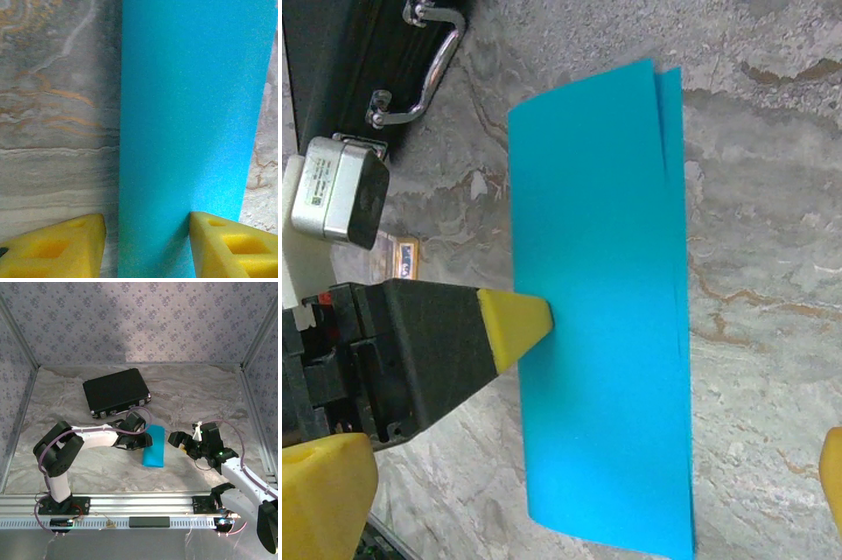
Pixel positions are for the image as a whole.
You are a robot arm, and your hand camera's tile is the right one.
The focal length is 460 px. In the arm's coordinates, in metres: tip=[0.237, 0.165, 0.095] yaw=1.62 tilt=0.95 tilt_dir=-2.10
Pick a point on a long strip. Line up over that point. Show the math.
Long strip: at (598, 316)
Going straight down, the gripper lands at: (789, 389)
Offset right in the picture ≈ -0.081 m
Offset up in the picture ≈ 0.021 m
Picture right, in the arm's axes = (cos(yaw), sin(yaw)) = (cos(1.62), sin(1.62)) = (-0.049, 0.999)
Picture up, in the arm's axes = (-sin(yaw), cos(yaw)) = (-0.999, -0.049)
Move = offset right · picture right + offset up · picture up = -0.081 · (-0.049, 0.999) + 0.021 · (-0.999, -0.049) = (-0.017, -0.082) m
New position = tip + move = (0.237, 0.165) + (-0.017, -0.082) = (0.220, 0.083) m
Distance to move = √((-0.017)² + (-0.082)²) = 0.084 m
Already lined up (within 0.02 m)? 0.084 ≥ 0.02, so no
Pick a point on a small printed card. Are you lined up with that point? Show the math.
Small printed card: at (405, 255)
Going straight down, the gripper lands at: (789, 389)
Offset right in the picture ≈ -0.306 m
Offset up in the picture ≈ 0.064 m
Picture right, in the arm's axes = (cos(yaw), sin(yaw)) = (cos(1.62), sin(1.62)) = (-0.049, 0.999)
Picture up, in the arm's axes = (-sin(yaw), cos(yaw)) = (-0.999, -0.049)
Move = offset right · picture right + offset up · picture up = -0.306 · (-0.049, 0.999) + 0.064 · (-0.999, -0.049) = (-0.049, -0.309) m
New position = tip + move = (0.237, 0.165) + (-0.049, -0.309) = (0.188, -0.144) m
Distance to move = √((-0.049)² + (-0.309)²) = 0.313 m
Lined up (within 0.02 m)? 0.313 ≥ 0.02, so no
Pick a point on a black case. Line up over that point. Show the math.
Black case: at (348, 60)
Going straight down, the gripper lands at: (789, 389)
Offset right in the picture ≈ -0.254 m
Offset up in the picture ≈ 0.188 m
Picture right, in the arm's axes = (cos(yaw), sin(yaw)) = (cos(1.62), sin(1.62)) = (-0.049, 0.999)
Picture up, in the arm's axes = (-sin(yaw), cos(yaw)) = (-0.999, -0.049)
Move = offset right · picture right + offset up · picture up = -0.254 · (-0.049, 0.999) + 0.188 · (-0.999, -0.049) = (-0.175, -0.263) m
New position = tip + move = (0.237, 0.165) + (-0.175, -0.263) = (0.062, -0.098) m
Distance to move = √((-0.175)² + (-0.263)²) = 0.316 m
Already lined up (within 0.02 m)? 0.316 ≥ 0.02, so no
